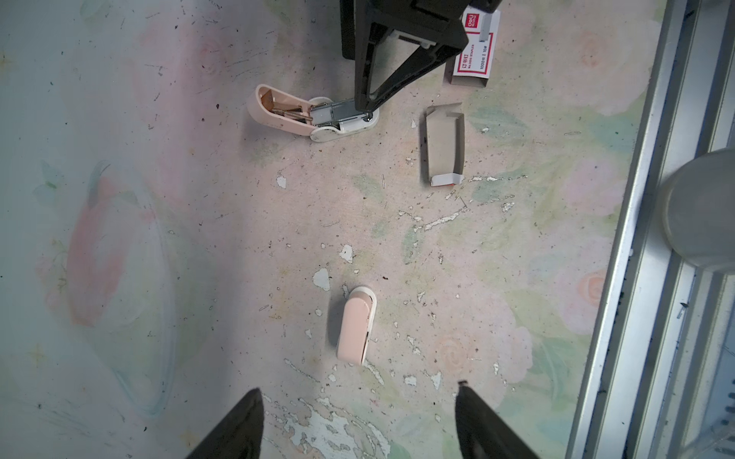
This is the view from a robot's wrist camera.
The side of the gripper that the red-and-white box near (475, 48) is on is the right.
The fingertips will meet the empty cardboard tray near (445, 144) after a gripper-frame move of 83 millimeters right, 62 millimeters up and 189 millimeters forward.
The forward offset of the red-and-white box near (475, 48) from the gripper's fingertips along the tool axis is 202 millimeters.
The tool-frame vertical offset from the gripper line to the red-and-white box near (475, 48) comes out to 132 millimeters up.
